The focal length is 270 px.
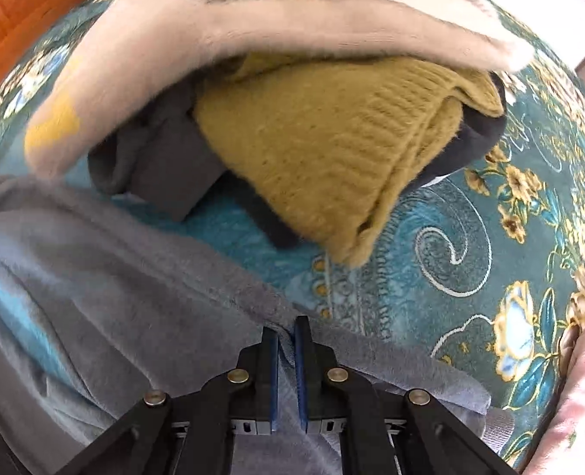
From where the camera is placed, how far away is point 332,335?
139 mm

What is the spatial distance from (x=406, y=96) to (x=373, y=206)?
0.08 m

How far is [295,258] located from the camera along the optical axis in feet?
0.71

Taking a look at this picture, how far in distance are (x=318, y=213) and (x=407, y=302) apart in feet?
0.39

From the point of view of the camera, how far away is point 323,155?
0.516ft

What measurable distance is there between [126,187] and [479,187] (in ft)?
1.21

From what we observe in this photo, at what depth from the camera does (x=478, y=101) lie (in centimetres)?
15.1

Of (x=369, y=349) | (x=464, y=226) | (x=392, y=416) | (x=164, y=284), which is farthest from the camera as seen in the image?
(x=464, y=226)

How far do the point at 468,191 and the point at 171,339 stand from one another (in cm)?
32.1

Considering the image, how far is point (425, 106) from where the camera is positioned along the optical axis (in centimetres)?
14.2

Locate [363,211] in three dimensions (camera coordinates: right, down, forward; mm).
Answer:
(42, -16, 154)

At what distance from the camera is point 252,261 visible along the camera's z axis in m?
0.21

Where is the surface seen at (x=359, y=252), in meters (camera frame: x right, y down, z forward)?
(0.040, 0.009, 0.157)

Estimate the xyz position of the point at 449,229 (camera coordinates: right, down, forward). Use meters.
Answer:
(0.157, -0.010, 0.232)

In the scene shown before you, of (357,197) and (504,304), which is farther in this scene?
(504,304)

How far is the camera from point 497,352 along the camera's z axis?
0.20 m

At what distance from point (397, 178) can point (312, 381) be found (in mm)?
124

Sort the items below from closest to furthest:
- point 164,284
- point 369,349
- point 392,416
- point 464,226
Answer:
point 392,416, point 369,349, point 164,284, point 464,226

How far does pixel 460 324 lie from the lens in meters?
0.21

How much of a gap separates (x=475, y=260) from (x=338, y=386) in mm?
234

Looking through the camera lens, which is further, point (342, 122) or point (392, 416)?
point (342, 122)

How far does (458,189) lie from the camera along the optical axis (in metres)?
0.24

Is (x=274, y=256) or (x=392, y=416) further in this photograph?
(x=274, y=256)
